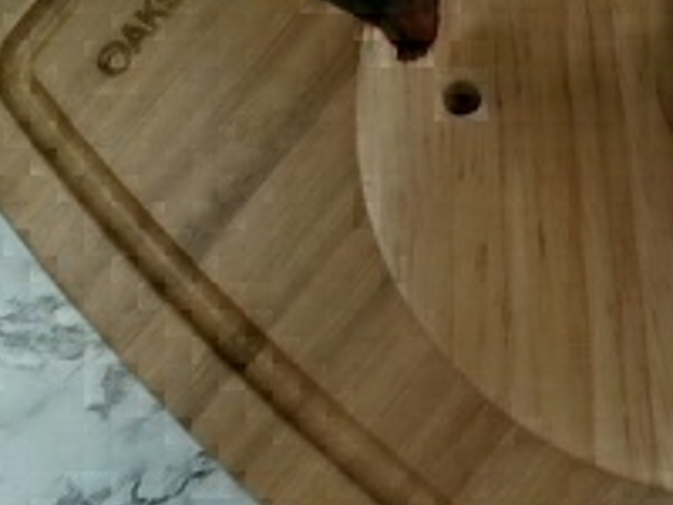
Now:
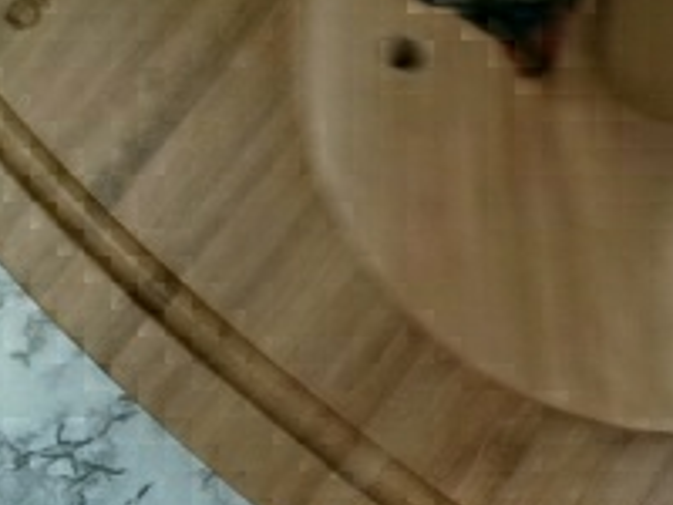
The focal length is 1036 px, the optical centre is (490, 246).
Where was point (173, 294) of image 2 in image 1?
[258, 349]
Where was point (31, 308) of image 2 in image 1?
[111, 359]
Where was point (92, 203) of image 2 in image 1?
[178, 255]
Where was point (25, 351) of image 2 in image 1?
[103, 404]
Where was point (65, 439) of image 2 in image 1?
[141, 496]
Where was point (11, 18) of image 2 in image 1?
[101, 64]
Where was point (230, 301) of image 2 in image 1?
[315, 358]
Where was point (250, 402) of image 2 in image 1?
[335, 466]
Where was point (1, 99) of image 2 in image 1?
[88, 146]
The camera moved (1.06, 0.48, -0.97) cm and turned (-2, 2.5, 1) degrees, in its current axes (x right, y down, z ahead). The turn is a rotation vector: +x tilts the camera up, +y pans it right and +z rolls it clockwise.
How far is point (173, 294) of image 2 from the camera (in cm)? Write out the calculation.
Match in image 1: (258, 349)
Lens distortion: small
With the camera's turn undone = (258, 349) rotated by (2, -2.5, -1) degrees = (212, 318)
Disparity in x = 212 − 173 = 39 px
Pixels from centre = 212 − 490 = -278 px
Depth = (focal length × move right − pixels from centre × move ahead) ÷ disparity = (1036 × 1.06 − (-278) × (-0.97)) ÷ 39 = (1098.16 − 269.66) ÷ 39 = 828.5 ÷ 39 = 21.2 cm
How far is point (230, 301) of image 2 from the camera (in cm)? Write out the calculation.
Match in image 1: (315, 358)
Lens distortion: small
With the camera's turn undone = (315, 358) rotated by (2, -2.5, -1) degrees = (270, 326)
Disparity in x = 270 − 230 = 40 px
Pixels from centre = 270 − 490 = -220 px
Depth = (focal length × move right − pixels from centre × move ahead) ÷ disparity = (1036 × 1.06 − (-220) × (-0.97)) ÷ 40 = (1098.16 − 213.4) ÷ 40 = 884.76 ÷ 40 = 22.1 cm
